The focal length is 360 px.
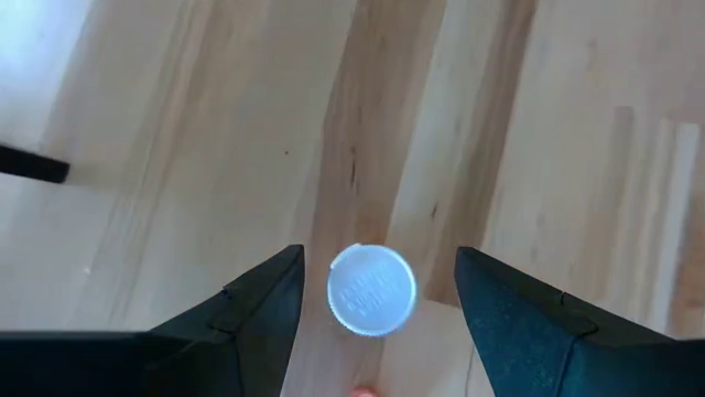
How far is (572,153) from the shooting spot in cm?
16.7

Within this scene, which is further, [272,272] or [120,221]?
[120,221]

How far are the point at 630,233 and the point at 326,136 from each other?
148 mm

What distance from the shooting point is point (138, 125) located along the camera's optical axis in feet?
0.574

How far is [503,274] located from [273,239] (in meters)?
0.111

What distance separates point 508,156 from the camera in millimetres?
168

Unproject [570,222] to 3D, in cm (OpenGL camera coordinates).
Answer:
(10.0, -1.0, -16.4)

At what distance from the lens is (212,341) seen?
5.4 centimetres

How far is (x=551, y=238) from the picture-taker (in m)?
0.164

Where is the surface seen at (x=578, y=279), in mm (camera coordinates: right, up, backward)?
(102, -36, -162)

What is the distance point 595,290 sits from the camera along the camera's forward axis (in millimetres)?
161

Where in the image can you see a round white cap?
(372,289)

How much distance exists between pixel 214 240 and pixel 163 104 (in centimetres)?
7.3

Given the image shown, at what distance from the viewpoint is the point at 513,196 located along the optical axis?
16.6cm

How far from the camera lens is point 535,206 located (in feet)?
0.542

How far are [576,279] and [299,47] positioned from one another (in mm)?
171

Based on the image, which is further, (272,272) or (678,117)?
(678,117)
